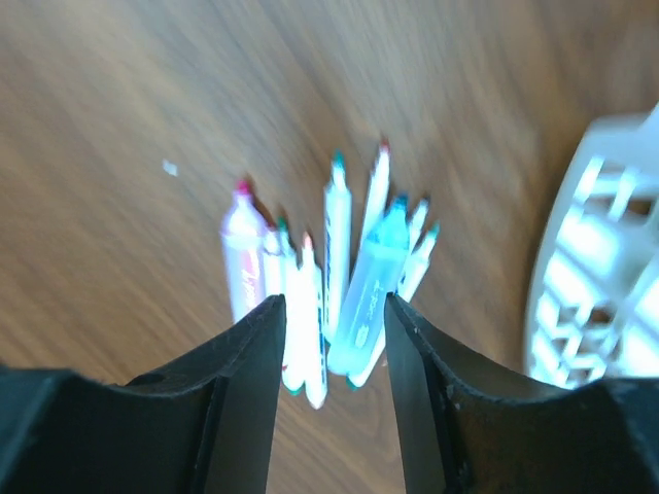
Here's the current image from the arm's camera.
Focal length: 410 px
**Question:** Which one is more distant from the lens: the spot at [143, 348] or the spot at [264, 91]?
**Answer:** spot at [143, 348]

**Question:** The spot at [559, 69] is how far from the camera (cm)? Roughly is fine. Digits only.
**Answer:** 18

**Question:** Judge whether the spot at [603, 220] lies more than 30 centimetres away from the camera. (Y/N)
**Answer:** N

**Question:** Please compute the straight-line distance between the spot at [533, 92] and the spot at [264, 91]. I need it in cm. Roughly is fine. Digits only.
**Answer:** 13

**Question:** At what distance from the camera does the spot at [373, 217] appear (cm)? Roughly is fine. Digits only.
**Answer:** 20

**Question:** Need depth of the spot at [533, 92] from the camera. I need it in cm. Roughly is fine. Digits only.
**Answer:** 19

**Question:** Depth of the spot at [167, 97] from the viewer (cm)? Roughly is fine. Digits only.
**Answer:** 18

